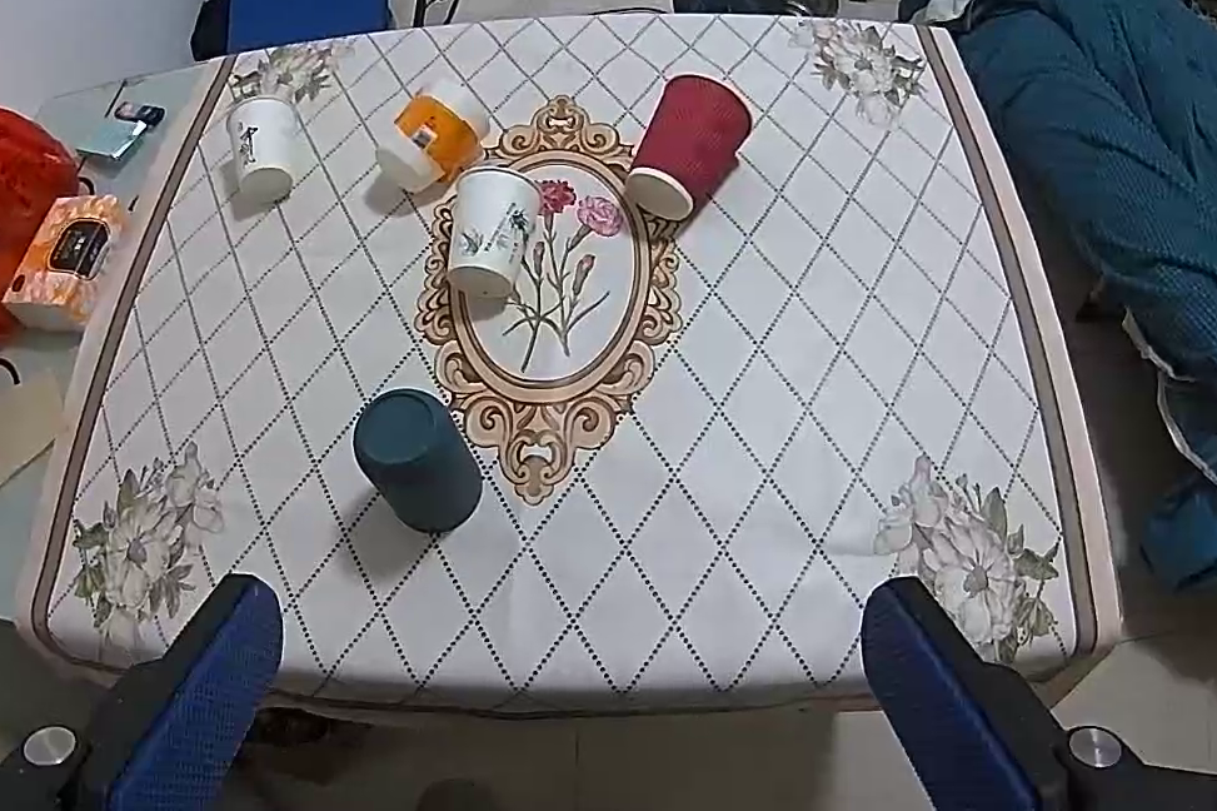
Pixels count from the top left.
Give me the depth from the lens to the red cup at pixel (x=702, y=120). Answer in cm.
62.2 cm
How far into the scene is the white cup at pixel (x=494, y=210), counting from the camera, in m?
0.603 m
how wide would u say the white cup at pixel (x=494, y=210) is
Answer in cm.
6.5 cm
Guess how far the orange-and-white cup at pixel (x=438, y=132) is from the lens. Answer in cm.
65.1 cm
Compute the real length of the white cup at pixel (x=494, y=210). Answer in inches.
4.2 in
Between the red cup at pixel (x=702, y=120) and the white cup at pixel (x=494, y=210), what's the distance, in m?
0.192 m
